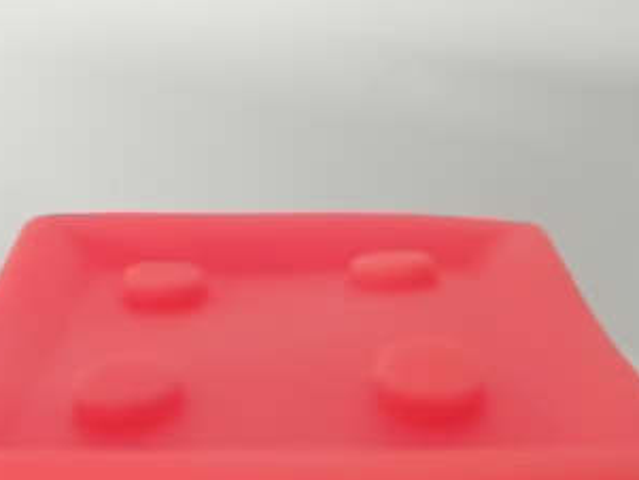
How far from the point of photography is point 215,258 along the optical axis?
10.1 cm

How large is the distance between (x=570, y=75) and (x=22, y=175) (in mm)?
107

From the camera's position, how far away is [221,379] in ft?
0.26

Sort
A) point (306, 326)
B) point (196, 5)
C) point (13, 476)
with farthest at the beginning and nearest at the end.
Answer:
1. point (196, 5)
2. point (306, 326)
3. point (13, 476)

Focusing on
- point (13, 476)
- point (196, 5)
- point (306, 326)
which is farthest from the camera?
point (196, 5)

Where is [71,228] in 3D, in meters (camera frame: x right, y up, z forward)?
(-0.024, 0.001, 0.104)

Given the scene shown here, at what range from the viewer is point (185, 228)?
0.339 feet

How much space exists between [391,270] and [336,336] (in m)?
0.01

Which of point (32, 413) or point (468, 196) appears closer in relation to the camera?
point (32, 413)

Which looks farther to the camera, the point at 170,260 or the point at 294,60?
the point at 294,60

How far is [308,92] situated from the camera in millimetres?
205

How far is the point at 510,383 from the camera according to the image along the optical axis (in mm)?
79

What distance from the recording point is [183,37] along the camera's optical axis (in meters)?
0.20

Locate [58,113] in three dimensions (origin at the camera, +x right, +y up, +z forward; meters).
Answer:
(-0.050, 0.024, 0.206)

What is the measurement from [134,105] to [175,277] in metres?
0.12

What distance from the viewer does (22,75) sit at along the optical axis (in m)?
0.20

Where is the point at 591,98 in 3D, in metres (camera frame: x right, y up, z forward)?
(0.052, 0.027, 0.205)

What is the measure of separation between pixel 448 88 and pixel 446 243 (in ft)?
0.34

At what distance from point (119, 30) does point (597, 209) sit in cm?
9.9

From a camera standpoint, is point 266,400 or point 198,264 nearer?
point 266,400

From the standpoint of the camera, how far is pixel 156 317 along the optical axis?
8.9cm

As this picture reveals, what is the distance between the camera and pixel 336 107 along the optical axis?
20.6cm

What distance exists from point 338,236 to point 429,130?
0.11m
